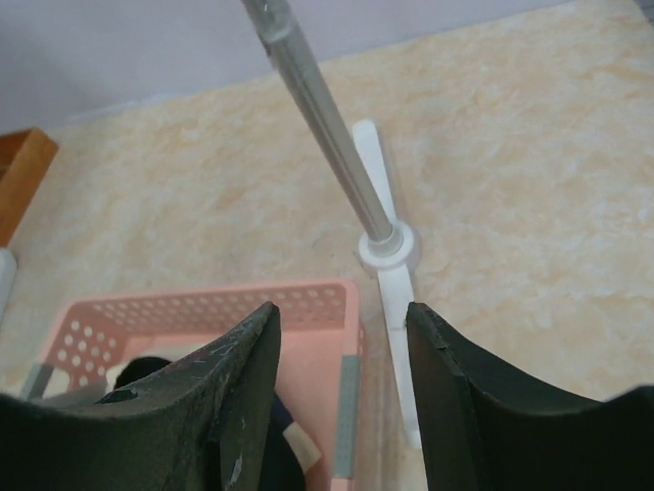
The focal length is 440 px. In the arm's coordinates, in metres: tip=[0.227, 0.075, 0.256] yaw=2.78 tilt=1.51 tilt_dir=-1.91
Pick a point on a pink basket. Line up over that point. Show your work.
Pink basket: at (108, 327)
Spot straight below the gripper: (435, 458)
Error right in the picture ~ -0.310 m
Error up in the picture ~ 0.129 m
Picture right, in the arm's axes = (cos(yaw), sin(yaw)) = (cos(2.78), sin(2.78)) = (-0.935, 0.354)
Picture up, in the arm's axes = (-sin(yaw), cos(yaw)) = (-0.354, -0.935)
Move = error right * picture right + error up * picture up = -0.310 * (-0.935, 0.354) + 0.129 * (-0.354, -0.935) = (0.244, -0.230) m
Target = tip + move = (0.227, 0.075) + (0.244, -0.230) = (0.471, -0.155) m
Distance to move = sqrt(0.244**2 + (-0.230)**2) = 0.335 m
Already lined up (within 0.02 m)? 0.335 >= 0.02, so no
